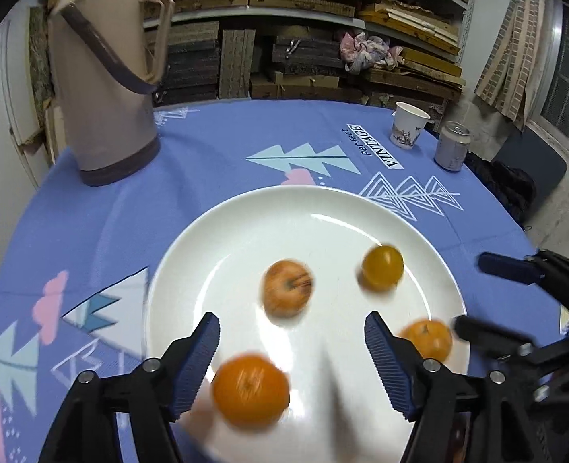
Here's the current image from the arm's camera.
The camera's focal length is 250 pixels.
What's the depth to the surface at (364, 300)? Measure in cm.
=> 20.0 centimeters
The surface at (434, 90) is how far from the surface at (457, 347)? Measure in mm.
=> 1572 millimeters
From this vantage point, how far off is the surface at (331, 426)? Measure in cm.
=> 12.8 centimeters
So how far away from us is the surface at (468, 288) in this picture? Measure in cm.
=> 22.2 centimeters
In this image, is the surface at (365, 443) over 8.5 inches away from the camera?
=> no
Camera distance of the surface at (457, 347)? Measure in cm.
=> 14.7 centimeters
